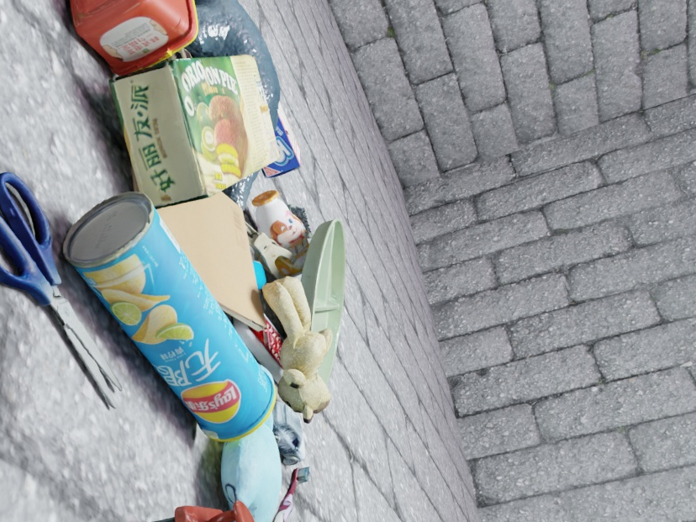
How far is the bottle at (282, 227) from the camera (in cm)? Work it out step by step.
Opposite edges: (267, 190), (297, 274)
Physical size ~ 11.2 cm
Size in the image = sqrt((297 - 267)**2 + (274 - 190)**2) = 89 px
Focal length ~ 770 px
Distance from the camera = focal length * physical size / size in the image = 770 * 11.2 / 89 = 96.9 cm
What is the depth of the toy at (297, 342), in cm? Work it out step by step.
Opposite edges: (286, 276), (308, 422)
Physical size ~ 15.6 cm
Size in the image = sqrt((308 - 286)**2 + (422 - 276)**2) = 148 px
Distance from the camera = focal length * physical size / size in the image = 770 * 15.6 / 148 = 81.2 cm
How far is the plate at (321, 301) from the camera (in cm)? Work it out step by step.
Opposite edges: (335, 219), (326, 383)
Physical size ~ 20.8 cm
Size in the image = sqrt((335 - 326)**2 + (383 - 219)**2) = 164 px
Distance from the camera = focal length * physical size / size in the image = 770 * 20.8 / 164 = 97.7 cm
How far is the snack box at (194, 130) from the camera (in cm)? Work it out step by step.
Opposite edges: (126, 143), (269, 108)
Physical size ~ 13.8 cm
Size in the image = sqrt((269 - 126)**2 + (143 - 108)**2) = 147 px
Distance from the camera = focal length * physical size / size in the image = 770 * 13.8 / 147 = 72.3 cm
